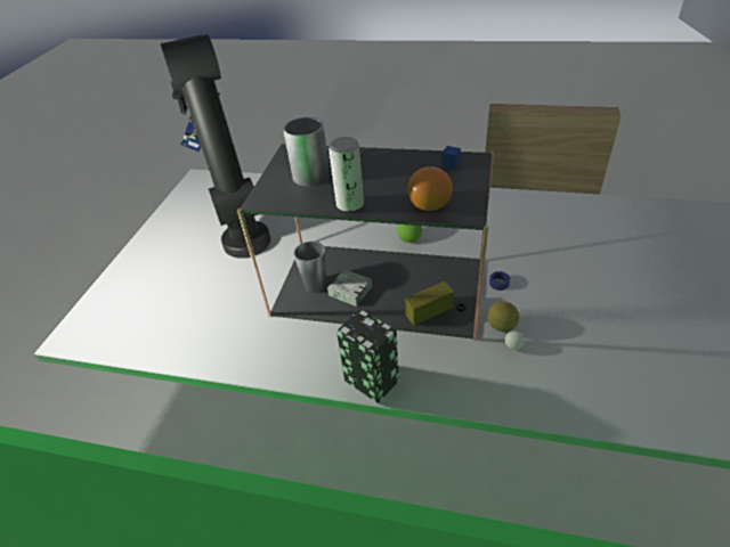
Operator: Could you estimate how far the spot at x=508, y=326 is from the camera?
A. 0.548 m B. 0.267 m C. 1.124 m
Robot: C
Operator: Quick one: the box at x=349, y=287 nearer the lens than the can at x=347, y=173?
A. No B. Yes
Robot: A
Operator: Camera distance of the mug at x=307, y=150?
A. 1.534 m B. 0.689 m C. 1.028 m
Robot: C
